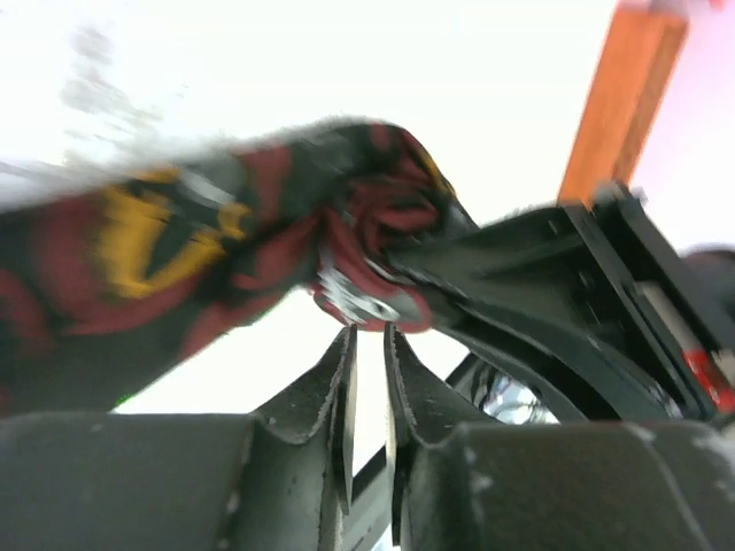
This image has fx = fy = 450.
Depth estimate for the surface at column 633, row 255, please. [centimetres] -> 17.9 centimetres
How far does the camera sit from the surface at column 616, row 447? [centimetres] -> 3.3 centimetres
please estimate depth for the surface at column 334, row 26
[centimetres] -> 16.4 centimetres
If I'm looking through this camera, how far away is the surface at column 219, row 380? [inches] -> 7.3 inches
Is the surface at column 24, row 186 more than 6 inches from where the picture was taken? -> Nope
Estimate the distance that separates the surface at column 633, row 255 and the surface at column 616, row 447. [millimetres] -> 171 millimetres
